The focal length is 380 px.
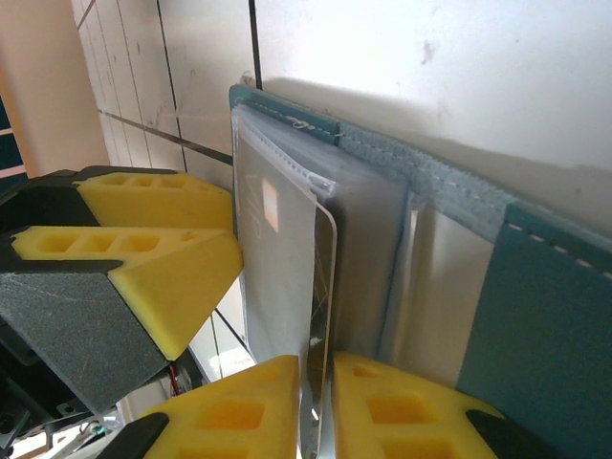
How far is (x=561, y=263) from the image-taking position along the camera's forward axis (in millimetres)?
50

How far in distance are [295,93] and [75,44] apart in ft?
1.942

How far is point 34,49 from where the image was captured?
1.695 feet

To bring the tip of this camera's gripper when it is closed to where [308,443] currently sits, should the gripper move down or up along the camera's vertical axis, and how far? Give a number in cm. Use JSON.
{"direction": "down", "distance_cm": 2.3}

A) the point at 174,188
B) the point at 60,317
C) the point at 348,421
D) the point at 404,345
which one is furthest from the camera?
the point at 174,188

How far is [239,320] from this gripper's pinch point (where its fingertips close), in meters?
0.108

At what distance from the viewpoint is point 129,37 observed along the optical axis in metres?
0.247

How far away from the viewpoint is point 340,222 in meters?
0.072

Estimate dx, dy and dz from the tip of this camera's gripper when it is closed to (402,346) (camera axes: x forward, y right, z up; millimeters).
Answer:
(-11, 19, 10)

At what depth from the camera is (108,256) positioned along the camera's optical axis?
10.5 centimetres

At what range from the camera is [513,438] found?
55 mm

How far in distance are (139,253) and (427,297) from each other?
79mm

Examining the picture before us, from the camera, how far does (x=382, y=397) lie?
0.228 feet

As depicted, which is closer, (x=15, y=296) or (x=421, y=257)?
(x=421, y=257)

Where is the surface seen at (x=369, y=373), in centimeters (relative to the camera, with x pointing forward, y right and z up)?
(7.8, 1.3, -2.9)

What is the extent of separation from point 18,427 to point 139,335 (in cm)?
6.0

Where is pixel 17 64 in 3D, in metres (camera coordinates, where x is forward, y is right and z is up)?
(0.514, -0.395, 0.232)

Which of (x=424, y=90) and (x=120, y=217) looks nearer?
(x=424, y=90)

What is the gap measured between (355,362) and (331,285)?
1.9 centimetres

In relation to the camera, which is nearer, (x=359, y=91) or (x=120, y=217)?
(x=359, y=91)

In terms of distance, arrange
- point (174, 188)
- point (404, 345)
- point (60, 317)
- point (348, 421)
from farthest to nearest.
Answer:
point (174, 188) → point (60, 317) → point (404, 345) → point (348, 421)

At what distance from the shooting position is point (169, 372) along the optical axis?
39.5 centimetres

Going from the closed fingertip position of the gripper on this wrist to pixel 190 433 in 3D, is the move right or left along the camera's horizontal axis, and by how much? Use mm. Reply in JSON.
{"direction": "left", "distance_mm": 20}

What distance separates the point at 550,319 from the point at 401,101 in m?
0.044

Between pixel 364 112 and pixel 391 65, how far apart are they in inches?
0.45

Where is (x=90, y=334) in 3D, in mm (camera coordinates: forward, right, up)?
(106, -61, -28)

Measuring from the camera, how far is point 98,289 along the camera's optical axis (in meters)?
0.100
